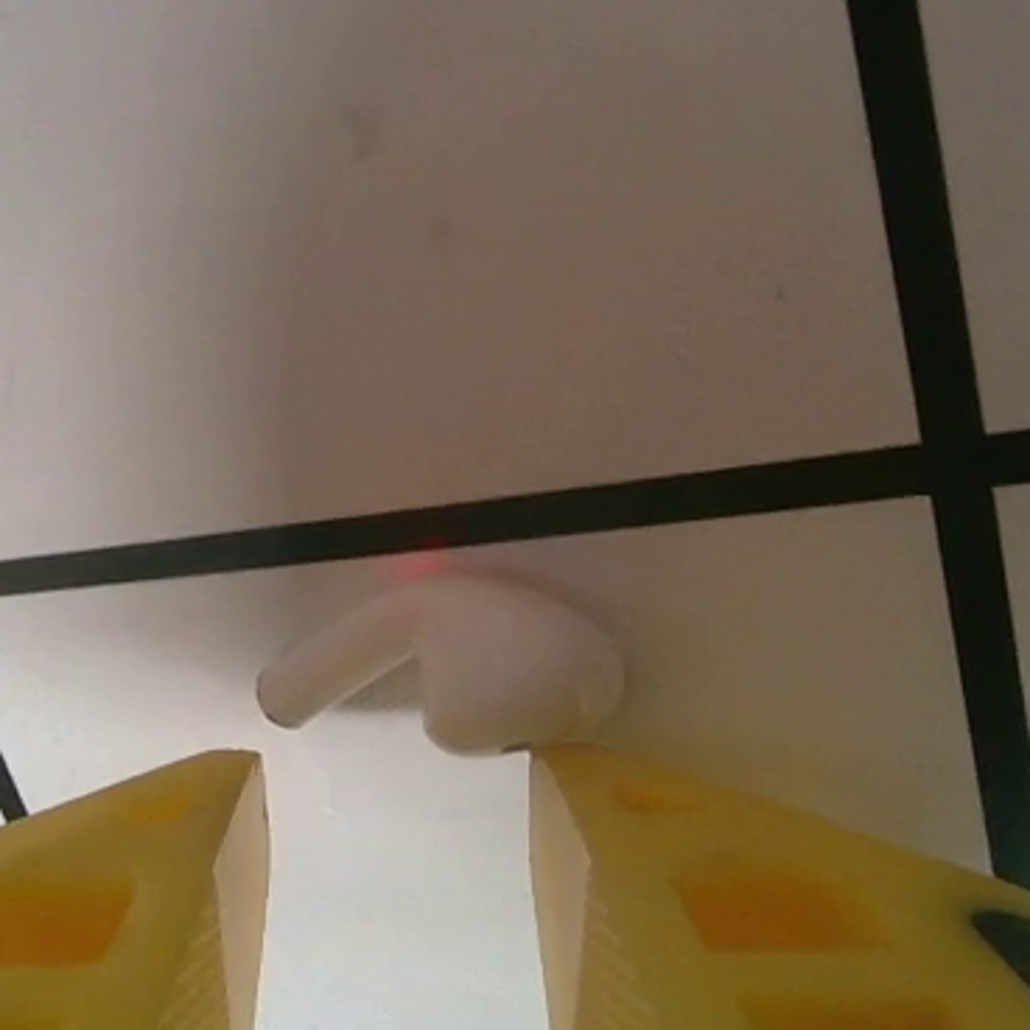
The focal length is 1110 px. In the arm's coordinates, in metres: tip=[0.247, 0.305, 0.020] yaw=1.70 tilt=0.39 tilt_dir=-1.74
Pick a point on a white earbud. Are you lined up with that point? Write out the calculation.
White earbud: at (449, 661)
Where the gripper would land: (433, 745)
Gap right in the picture: about 0.001 m
Gap up in the picture: about 0.010 m
Picture right, in the arm's axes = (cos(yaw), sin(yaw)) = (cos(1.70), sin(1.70)) = (-0.129, 0.992)
Picture up, in the arm's axes = (-sin(yaw), cos(yaw)) = (-0.992, -0.129)
Move = gap right * picture right + gap up * picture up = 0.001 * (-0.129, 0.992) + 0.010 * (-0.992, -0.129) = (-0.010, 0.000) m
New position = tip + move = (0.247, 0.305) + (-0.010, 0.000) = (0.237, 0.305) m
Distance to move = sqrt((-0.010)^2 + 0.000^2) = 0.010 m
Lined up (within 0.02 m)? 0.010 < 0.02, so yes
